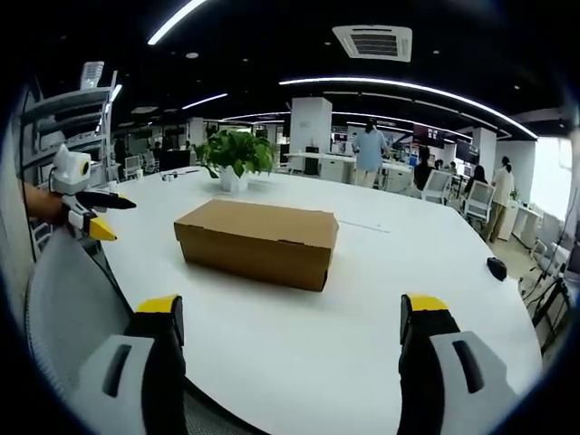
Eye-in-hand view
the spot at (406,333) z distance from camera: 2.7 in
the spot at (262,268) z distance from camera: 12.3 in
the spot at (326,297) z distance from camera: 11.6 in
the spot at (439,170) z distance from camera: 74.1 in
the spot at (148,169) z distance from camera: 173.9 in
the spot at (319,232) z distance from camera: 12.5 in
